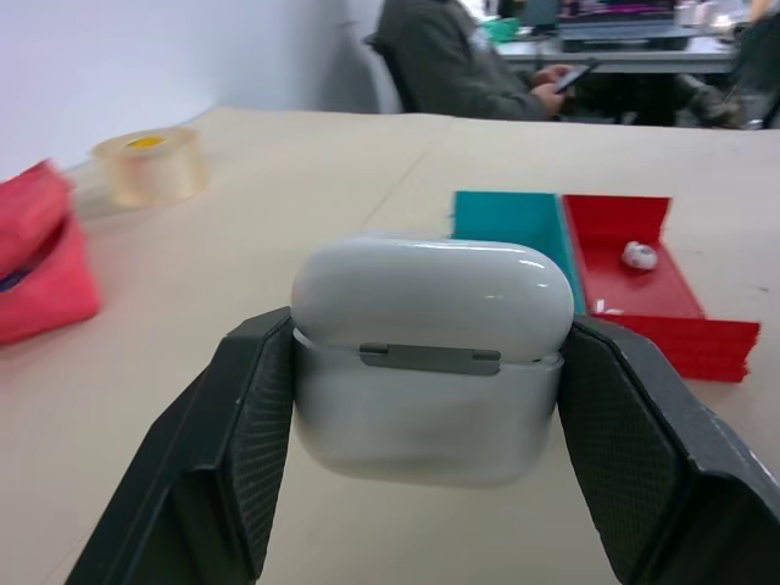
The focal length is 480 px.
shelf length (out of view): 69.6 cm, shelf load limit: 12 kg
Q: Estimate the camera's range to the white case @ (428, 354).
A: around 0.083 meters
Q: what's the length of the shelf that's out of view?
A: the shelf is 69.6 cm long.
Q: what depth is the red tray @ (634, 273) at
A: around 0.336 meters
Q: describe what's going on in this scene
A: a gripper with two black fingers is holding a glossy white case with a grey hinge above a pale table. on the table there's a roll of tape, a red pouch-like item and open teal and red compartments with a small whitish object in the red one. in the background someone is sitting and holding a phone-like device near a desk.
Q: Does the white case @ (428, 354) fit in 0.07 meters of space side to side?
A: yep
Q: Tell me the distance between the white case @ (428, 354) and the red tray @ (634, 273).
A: around 0.305 meters
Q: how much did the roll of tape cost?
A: can't tell from the photo
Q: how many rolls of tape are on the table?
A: there's one roll of tape on the table.
